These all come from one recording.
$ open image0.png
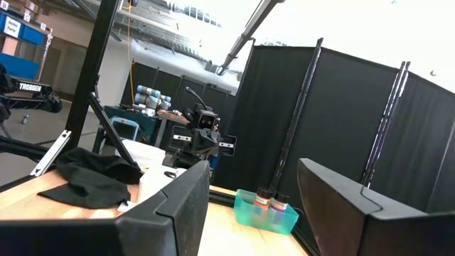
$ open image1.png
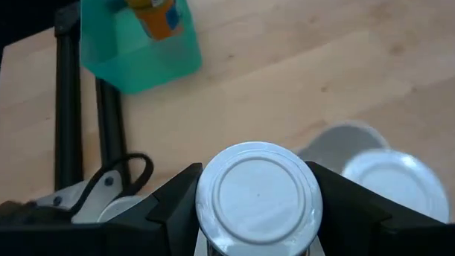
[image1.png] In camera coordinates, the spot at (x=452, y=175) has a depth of 0.2m.
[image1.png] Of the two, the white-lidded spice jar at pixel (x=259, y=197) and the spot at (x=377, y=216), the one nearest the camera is the spot at (x=377, y=216).
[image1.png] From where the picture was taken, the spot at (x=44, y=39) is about 0.4m away.
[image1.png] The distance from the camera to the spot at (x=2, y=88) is 0.3m.
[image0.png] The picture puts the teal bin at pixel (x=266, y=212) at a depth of 0.7m.
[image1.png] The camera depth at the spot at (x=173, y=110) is 0.3m.
